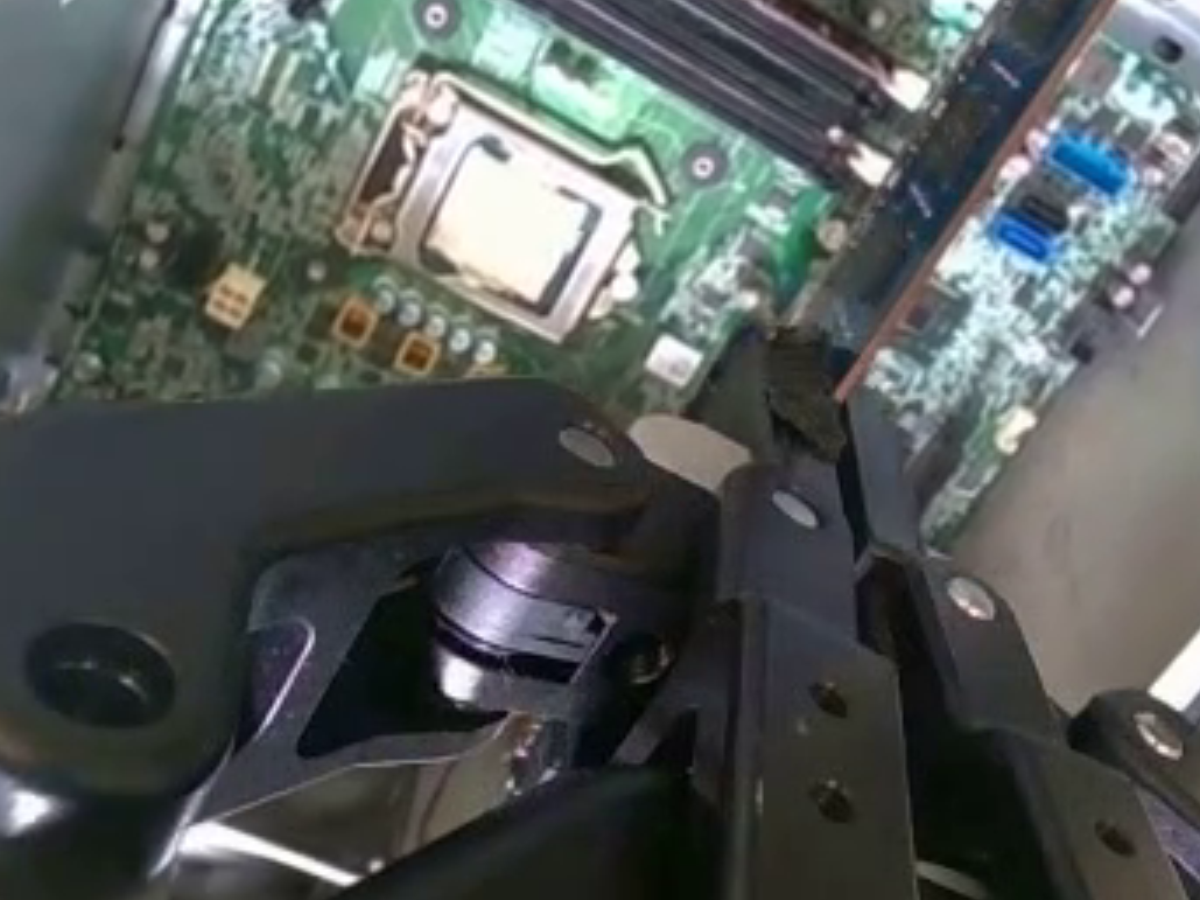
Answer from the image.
- How wide should I open the fingers to get around the square processor socket at x=519, y=215 in inches? Roughly is fine. Tell me briefly.
- Just about 2 inches.
